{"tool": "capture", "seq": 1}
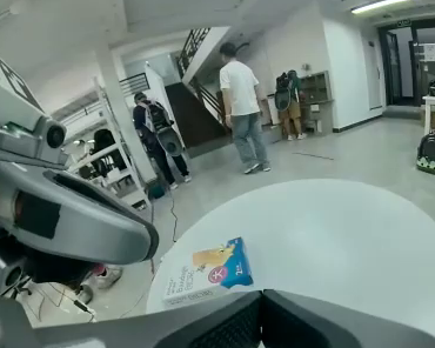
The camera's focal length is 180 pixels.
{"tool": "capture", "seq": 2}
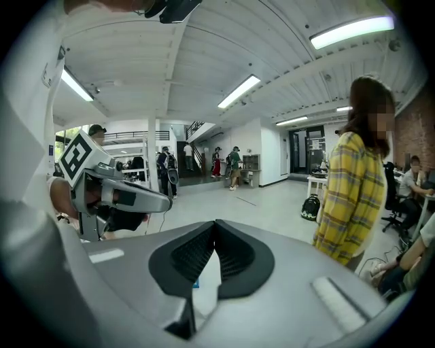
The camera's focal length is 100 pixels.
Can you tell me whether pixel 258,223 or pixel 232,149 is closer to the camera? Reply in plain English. Of pixel 232,149 and pixel 258,223, the one nearer the lens is pixel 258,223.
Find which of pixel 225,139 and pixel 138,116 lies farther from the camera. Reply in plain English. Given pixel 225,139 and pixel 138,116, the farther one from the lens is pixel 225,139.
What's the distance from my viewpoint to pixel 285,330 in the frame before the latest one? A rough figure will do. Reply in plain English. Seen from the camera, pixel 285,330 in the frame before the latest one lies at a depth of 6cm.
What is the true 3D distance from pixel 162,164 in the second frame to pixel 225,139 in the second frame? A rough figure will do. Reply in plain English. The straight-line distance between pixel 162,164 in the second frame and pixel 225,139 in the second frame is 341cm.
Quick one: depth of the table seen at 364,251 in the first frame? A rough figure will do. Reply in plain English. From the look of it, the table seen at 364,251 in the first frame is 19cm from the camera.
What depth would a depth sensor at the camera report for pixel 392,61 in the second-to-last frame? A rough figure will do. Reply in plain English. The z-distance from the camera to pixel 392,61 in the second-to-last frame is 298cm.
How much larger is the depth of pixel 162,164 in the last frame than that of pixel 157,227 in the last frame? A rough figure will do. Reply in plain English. Seen from the camera, pixel 162,164 in the last frame lies further off than pixel 157,227 in the last frame by about 137cm.
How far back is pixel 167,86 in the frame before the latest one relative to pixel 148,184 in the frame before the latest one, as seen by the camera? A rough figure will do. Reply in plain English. With pixel 148,184 in the frame before the latest one set to zero depth, pixel 167,86 in the frame before the latest one sits at 139cm.
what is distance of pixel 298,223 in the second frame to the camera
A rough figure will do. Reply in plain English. The z-distance from the camera to pixel 298,223 in the second frame is 150cm.
